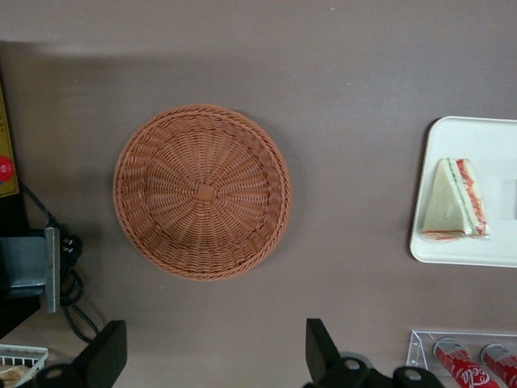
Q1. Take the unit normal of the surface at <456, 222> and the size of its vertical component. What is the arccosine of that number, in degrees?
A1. 87 deg

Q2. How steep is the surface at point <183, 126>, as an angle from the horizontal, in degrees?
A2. 56 deg

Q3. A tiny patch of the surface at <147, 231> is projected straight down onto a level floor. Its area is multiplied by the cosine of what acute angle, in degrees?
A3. 55 deg

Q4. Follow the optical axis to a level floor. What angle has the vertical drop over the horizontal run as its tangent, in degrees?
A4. 79 deg

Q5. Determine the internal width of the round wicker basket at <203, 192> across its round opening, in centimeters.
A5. 27.4 centimetres

